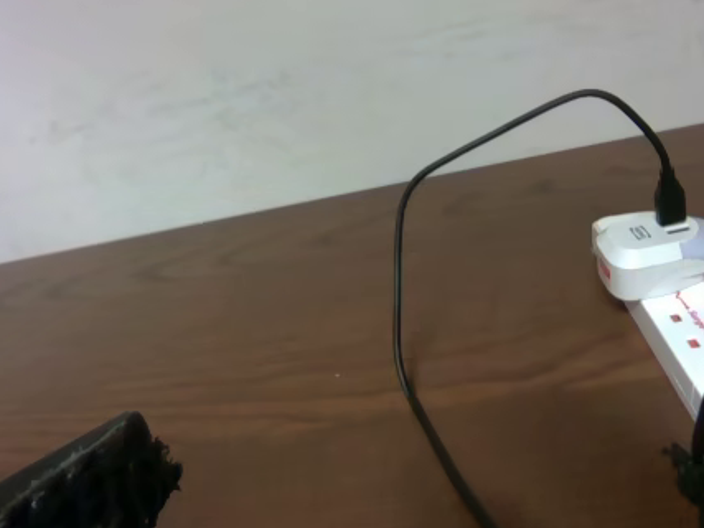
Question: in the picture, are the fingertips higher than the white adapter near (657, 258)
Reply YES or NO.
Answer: NO

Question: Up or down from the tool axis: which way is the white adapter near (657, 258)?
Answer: down

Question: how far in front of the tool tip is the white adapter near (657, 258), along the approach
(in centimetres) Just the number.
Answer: 21.6

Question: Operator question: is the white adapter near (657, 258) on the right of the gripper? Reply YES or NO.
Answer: YES

